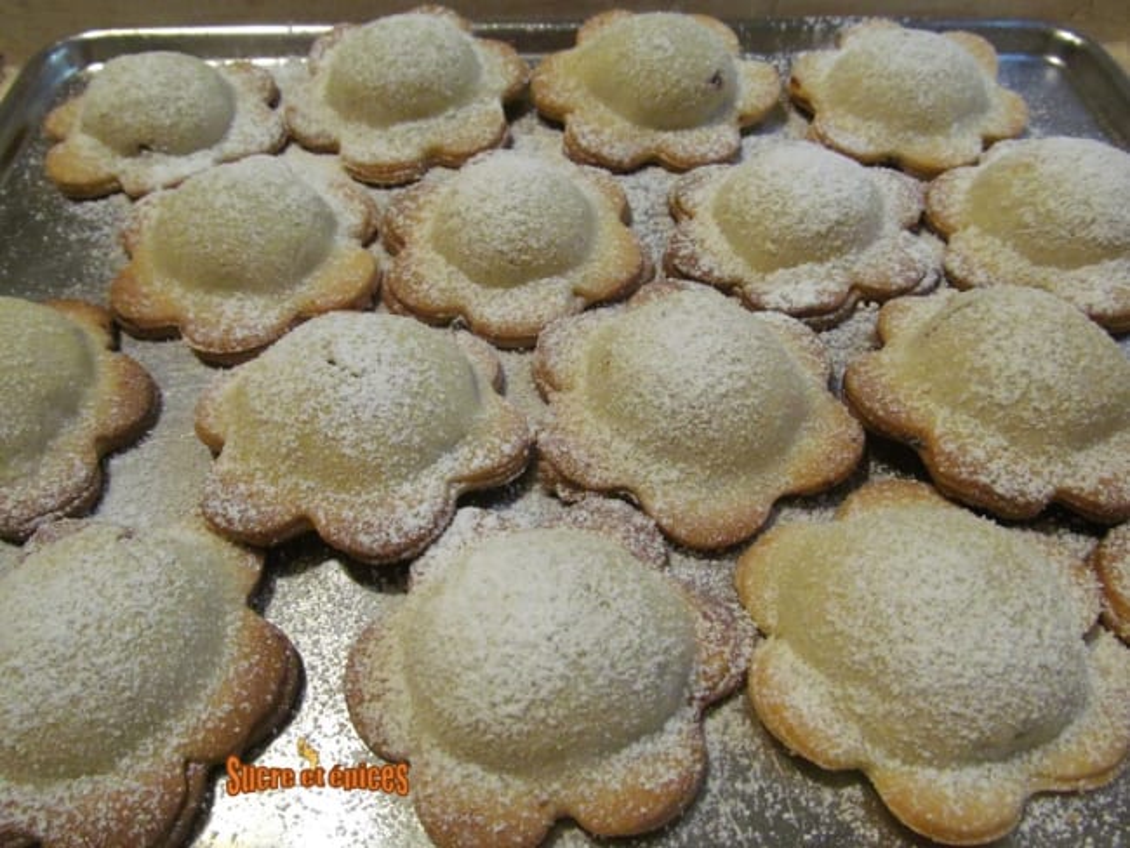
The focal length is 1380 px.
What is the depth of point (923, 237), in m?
0.398
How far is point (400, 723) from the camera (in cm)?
29.6
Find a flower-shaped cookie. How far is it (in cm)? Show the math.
Pixel: (357, 435)
Endpoints: (214, 466), (510, 407)
Apparent span = sqrt((510 - 214)^2 + (466 - 407)^2) = 302 px
Physical span ≈ 7.2 cm
Depth = focal length * physical span / apparent span = 1380 * 7.2 / 302 = 32.9 cm
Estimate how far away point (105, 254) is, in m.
0.393
